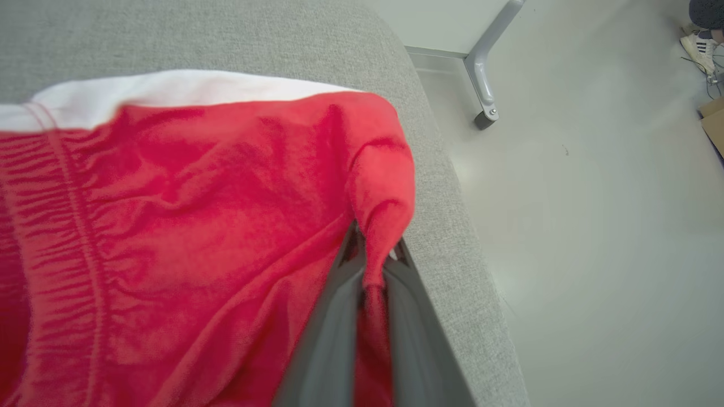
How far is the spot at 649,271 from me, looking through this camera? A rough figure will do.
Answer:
about 32 in
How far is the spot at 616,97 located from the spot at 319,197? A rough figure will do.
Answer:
about 67 in
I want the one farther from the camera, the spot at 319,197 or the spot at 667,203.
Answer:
the spot at 667,203
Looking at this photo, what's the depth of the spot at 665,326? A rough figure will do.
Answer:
about 27 in
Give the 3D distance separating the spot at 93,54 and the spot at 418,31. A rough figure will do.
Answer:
about 26 in
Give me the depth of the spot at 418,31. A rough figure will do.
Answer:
about 26 in
